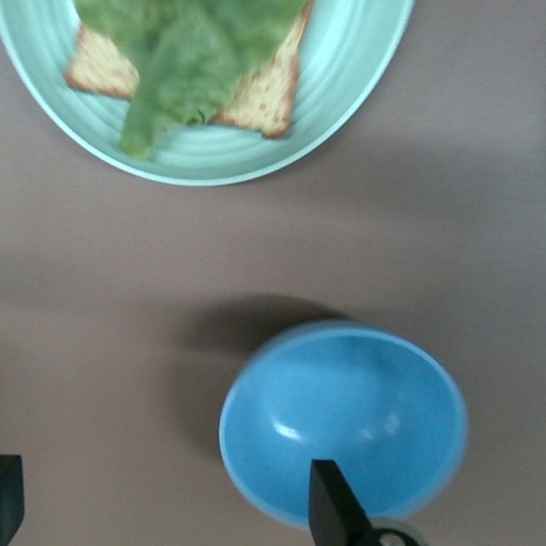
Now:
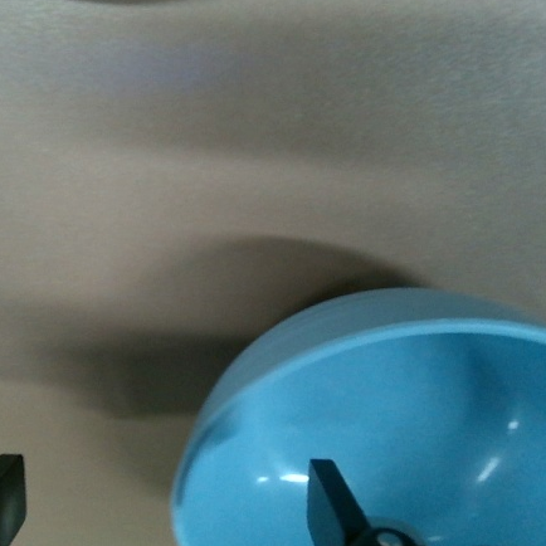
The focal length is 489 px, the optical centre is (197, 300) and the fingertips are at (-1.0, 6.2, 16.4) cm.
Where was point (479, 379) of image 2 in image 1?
[387, 371]
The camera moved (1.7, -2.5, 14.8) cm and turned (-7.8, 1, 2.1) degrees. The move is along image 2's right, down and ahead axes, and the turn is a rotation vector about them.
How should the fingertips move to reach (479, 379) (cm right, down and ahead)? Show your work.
Same point in image 1: (387, 371)
Lens distortion: small
Without the rotation = (387, 371) rotated by (7.8, -1, -2.1) degrees = (377, 297)
Shift in x = 377 - 479 = -102 px
Pixels from centre = 377 - 197 = 180 px
Depth = (focal length · move right - pixels from centre · move ahead) / shift = (489 · 1.7 - 180 · 14.8) / (-102) = (831.3 - 2664) / (-102) = -1832.7 / (-102) = 18.0 cm
Right of the camera = (x - centre x) · depth / focal length = (479 - 197) · 18.0 / 489 = 10.4 cm
Down from the camera = (y - centre y) · depth / focal length = (379 - 300) · 18.0 / 489 = 2.9 cm
From the fingertips = (right, down, depth) - fingertips = (10.4, 2.9, 18.0) - (-1.0, 6.2, 16.4) = (11.4, -3.3, 1.6) cm
Between the fingers? no
